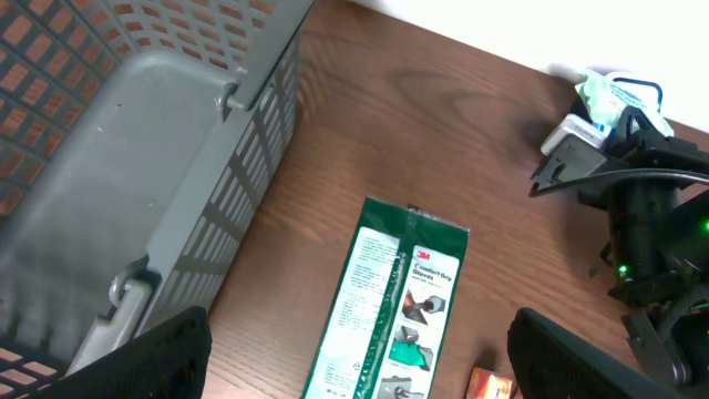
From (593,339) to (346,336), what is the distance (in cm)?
30.7

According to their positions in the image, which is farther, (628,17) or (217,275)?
(628,17)

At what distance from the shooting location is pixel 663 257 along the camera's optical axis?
0.937 ft

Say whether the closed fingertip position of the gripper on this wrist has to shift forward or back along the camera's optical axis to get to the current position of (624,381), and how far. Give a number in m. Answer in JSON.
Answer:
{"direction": "back", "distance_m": 0.037}

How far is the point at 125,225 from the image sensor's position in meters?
0.41

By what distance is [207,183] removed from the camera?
0.18m

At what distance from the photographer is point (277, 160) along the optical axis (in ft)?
1.30

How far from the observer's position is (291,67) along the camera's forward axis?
0.30 metres

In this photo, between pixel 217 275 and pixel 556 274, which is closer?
pixel 217 275

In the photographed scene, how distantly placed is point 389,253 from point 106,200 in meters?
0.33

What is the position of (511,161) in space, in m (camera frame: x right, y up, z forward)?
(0.212, 0.053, 0.493)

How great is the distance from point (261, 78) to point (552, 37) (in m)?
0.45

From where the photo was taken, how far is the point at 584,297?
0.45 m

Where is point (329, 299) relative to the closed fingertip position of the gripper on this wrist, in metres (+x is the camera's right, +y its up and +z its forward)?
(-0.032, -0.084, 0.329)

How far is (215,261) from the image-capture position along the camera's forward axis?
30.7 centimetres

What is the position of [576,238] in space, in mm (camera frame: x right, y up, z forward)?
(290, -52, 473)

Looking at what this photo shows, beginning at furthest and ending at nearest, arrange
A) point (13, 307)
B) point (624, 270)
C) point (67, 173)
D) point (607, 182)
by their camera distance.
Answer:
point (67, 173) → point (13, 307) → point (607, 182) → point (624, 270)

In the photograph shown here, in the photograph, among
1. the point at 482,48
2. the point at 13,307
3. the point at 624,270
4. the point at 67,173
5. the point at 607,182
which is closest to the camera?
the point at 624,270

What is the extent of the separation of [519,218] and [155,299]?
436mm

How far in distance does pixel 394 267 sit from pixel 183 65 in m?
0.37

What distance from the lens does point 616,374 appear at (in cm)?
6.1

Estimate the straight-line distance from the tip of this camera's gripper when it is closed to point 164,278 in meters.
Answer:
0.11

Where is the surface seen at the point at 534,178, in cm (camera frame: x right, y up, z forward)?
(18.9, 2.2, 38.2)

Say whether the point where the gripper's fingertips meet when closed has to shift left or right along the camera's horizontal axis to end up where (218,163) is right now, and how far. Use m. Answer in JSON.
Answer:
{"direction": "left", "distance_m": 0.070}

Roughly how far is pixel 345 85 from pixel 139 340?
46.6 cm

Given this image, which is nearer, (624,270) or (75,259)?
(624,270)

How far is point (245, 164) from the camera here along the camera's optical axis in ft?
0.86
